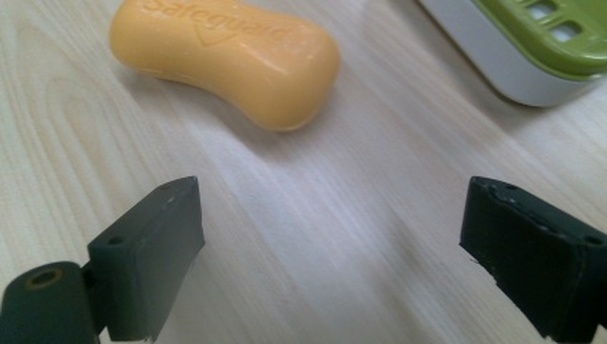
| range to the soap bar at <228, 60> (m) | 0.116 |
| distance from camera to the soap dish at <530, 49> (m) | 0.124 |
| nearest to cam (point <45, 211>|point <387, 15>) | point <45, 211> |
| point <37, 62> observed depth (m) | 0.142 |
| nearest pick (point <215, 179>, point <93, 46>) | point <215, 179> |
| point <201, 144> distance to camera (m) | 0.133 |
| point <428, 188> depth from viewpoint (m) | 0.133 |
